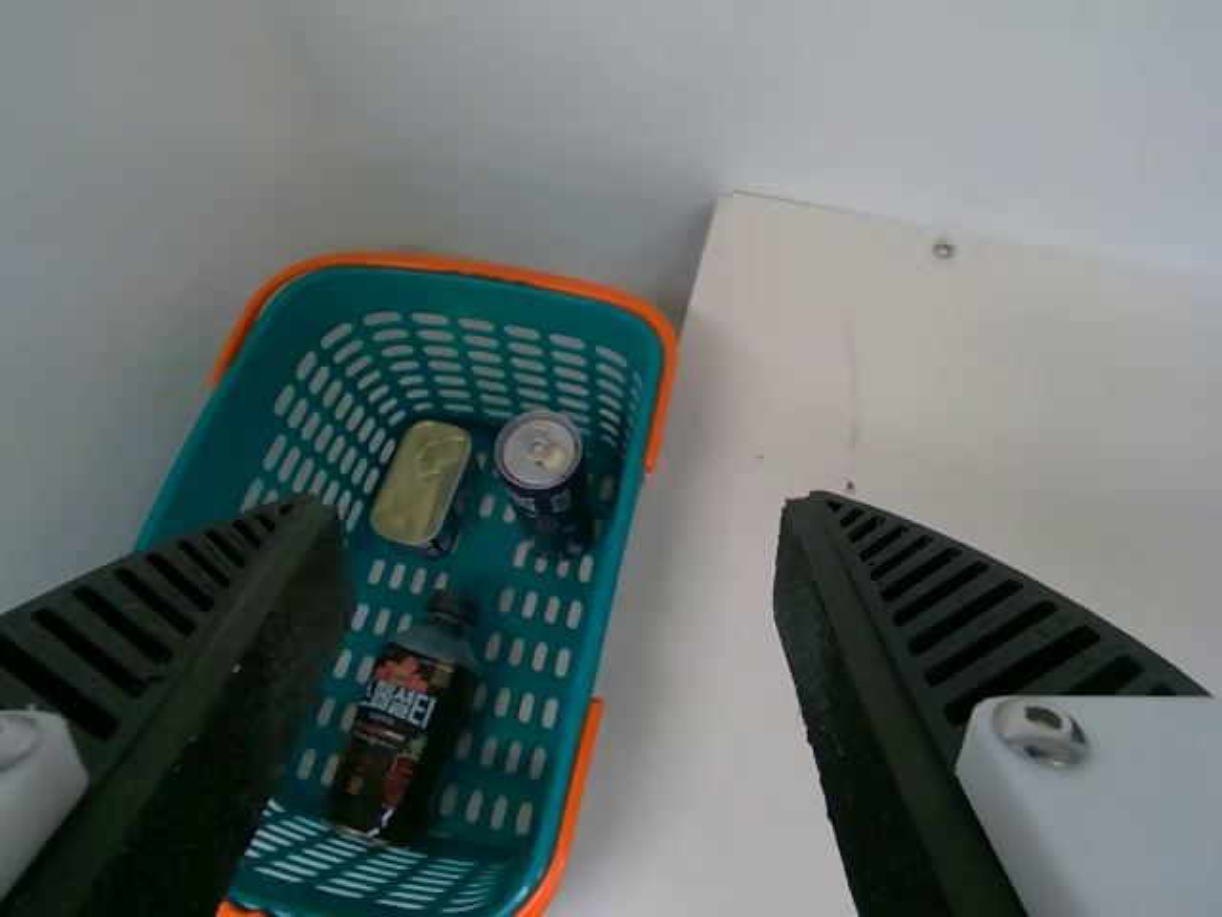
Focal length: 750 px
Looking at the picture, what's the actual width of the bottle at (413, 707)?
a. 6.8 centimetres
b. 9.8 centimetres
a. 6.8 centimetres
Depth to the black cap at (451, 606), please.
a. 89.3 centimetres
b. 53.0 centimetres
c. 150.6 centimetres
b. 53.0 centimetres
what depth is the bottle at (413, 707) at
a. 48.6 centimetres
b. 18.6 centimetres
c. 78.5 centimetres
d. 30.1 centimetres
a. 48.6 centimetres
